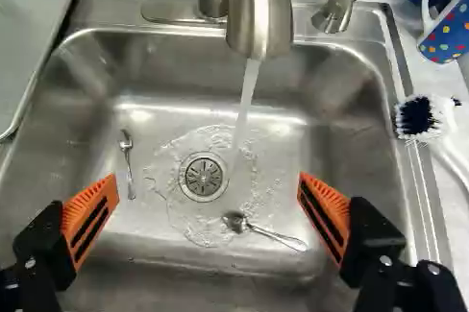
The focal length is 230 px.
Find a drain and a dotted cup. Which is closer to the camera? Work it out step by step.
Drain: at (204, 176), depth: about 51.7 cm
Dotted cup: at (466, 17), depth: about 29.4 cm
Compare the depths: 29.4 < 51.7
Answer: dotted cup
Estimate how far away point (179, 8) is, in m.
0.40
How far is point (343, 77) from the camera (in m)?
0.40
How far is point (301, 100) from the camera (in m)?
0.49
